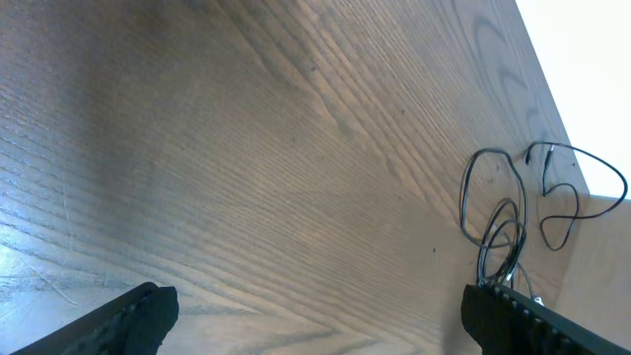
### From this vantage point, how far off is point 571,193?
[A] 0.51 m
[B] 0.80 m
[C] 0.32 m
B

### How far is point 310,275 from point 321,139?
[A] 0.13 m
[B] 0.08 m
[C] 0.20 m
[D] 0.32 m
A

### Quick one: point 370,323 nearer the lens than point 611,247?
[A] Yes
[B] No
A

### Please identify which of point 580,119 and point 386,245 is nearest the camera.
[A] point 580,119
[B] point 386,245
B

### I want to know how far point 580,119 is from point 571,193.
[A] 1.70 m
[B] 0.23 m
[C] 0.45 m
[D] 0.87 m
B

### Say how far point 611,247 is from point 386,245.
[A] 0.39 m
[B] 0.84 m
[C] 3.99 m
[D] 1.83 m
B

